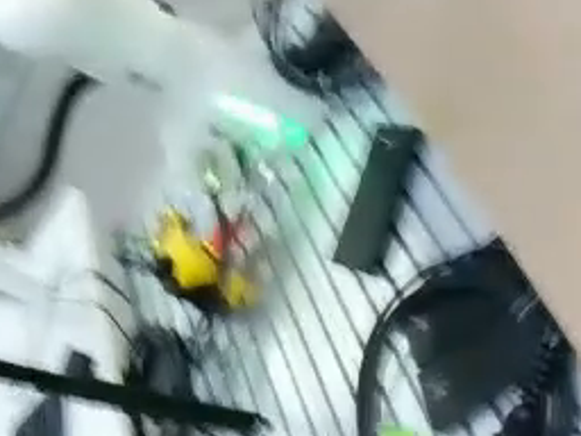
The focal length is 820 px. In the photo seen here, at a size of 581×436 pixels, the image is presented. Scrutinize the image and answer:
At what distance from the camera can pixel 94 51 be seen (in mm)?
844

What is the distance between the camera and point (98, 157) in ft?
9.774

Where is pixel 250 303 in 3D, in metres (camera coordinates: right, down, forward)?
(-0.044, 0.097, 0.934)

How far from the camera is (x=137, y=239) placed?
116.0 centimetres

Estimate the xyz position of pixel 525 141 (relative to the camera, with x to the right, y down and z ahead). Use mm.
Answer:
(154, -48, 521)

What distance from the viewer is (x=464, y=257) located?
0.693 meters

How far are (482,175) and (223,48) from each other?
485 mm

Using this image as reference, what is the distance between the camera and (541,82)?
523mm

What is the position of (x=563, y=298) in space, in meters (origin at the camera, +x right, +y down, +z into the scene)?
(0.161, 0.046, 0.463)

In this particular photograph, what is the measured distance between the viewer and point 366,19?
686 millimetres

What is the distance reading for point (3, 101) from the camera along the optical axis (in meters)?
4.411

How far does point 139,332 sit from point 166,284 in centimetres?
10.0

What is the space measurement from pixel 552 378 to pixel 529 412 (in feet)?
0.098

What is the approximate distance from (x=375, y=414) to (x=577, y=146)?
0.343m

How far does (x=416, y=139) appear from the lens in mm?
808

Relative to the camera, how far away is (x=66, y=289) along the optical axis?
3.742ft

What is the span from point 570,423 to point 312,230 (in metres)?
0.388

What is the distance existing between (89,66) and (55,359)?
42.7 cm
